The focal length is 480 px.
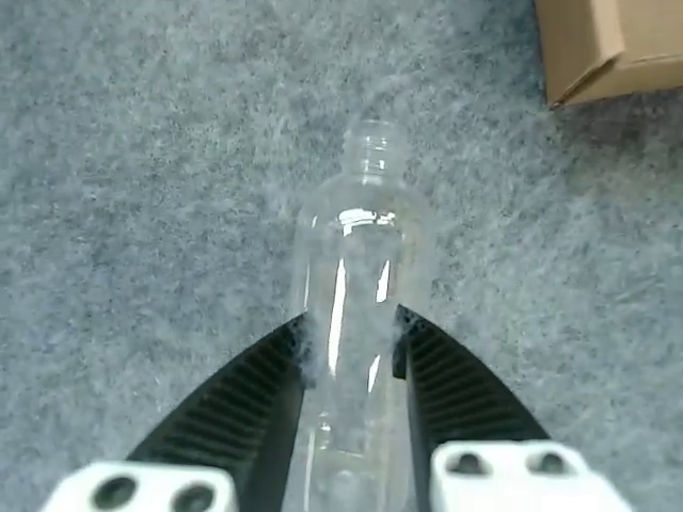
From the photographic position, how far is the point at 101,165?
0.171 meters

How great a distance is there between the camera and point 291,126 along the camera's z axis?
0.529 feet

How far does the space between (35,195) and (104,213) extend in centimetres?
2.7

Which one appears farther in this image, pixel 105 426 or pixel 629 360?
pixel 105 426

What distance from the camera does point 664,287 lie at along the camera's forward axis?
15.1cm

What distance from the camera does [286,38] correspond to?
6.27 inches

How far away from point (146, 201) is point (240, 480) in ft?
0.386

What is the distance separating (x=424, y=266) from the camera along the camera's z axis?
159mm

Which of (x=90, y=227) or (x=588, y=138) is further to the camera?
(x=90, y=227)

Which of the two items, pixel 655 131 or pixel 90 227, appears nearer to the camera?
pixel 655 131

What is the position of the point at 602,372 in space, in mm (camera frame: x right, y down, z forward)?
(84, 38, 154)

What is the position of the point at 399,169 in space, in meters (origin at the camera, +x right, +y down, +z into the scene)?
(0.019, -0.028, 0.158)

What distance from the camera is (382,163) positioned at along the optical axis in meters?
0.158

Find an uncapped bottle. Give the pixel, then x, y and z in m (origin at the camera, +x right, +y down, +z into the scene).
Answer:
(365, 228), at (0.008, -0.008, 0.154)

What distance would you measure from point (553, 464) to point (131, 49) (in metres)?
0.173

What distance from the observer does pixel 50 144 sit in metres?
0.173

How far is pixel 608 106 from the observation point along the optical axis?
0.488ft

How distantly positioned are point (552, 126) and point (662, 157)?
0.034 meters
